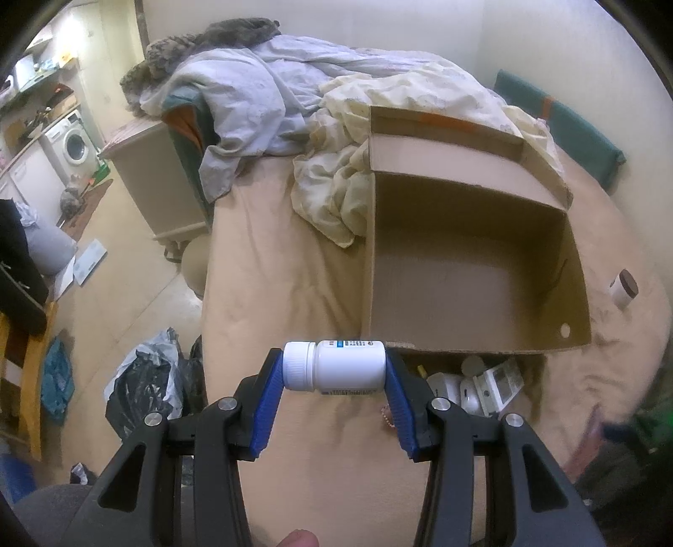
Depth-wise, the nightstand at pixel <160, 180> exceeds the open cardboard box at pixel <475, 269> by 321 mm.
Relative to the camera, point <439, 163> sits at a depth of 289 mm.
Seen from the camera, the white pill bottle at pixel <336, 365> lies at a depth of 105 mm.
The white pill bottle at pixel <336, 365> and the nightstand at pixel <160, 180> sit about 868 mm from each other.
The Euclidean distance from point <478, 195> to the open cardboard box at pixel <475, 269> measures 111 mm.
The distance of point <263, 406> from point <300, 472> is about 201 mm.
